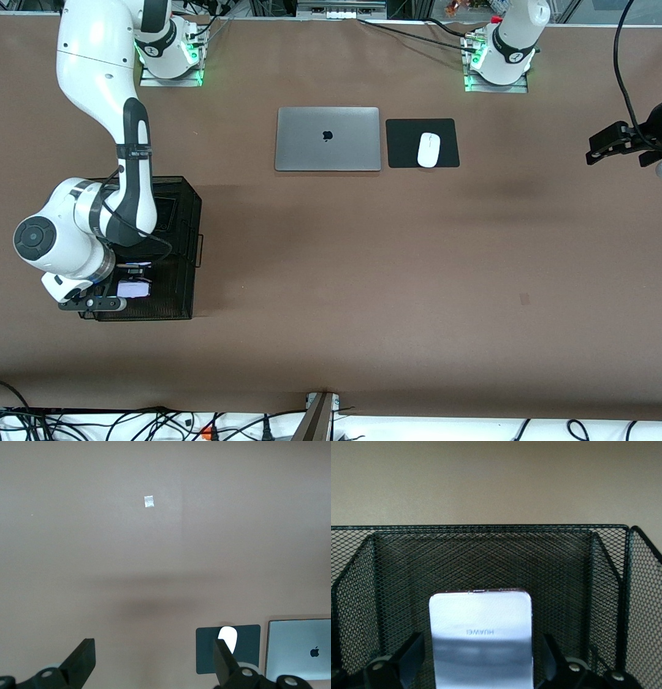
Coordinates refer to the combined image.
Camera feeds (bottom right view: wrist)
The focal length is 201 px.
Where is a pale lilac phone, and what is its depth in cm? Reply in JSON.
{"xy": [480, 645], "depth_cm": 14.0}
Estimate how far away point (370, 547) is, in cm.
20.6
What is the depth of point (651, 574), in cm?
13.3
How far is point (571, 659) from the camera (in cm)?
22.4
